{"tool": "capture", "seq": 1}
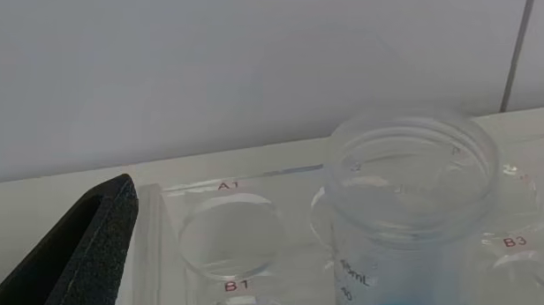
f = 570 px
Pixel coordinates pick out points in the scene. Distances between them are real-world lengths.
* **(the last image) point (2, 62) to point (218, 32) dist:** 9.2 centimeters
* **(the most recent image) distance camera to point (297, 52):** 27.0 centimeters
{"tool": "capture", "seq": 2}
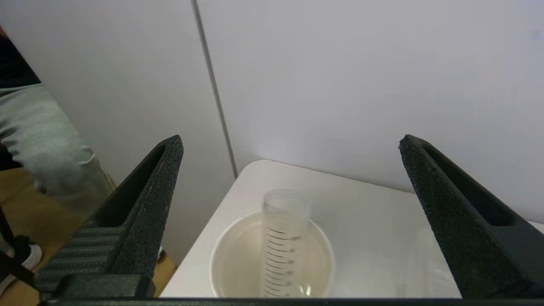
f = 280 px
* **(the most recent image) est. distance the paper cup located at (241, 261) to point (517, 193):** 28.0 centimeters
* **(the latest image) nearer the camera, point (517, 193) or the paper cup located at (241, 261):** the paper cup located at (241, 261)
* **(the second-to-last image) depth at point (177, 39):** 25.9 centimeters
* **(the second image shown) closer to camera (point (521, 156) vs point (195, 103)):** point (521, 156)
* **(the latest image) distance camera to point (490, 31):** 19.5 centimeters
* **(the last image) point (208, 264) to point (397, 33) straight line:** 27.9 centimeters
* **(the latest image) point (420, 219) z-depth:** 29.9 centimeters
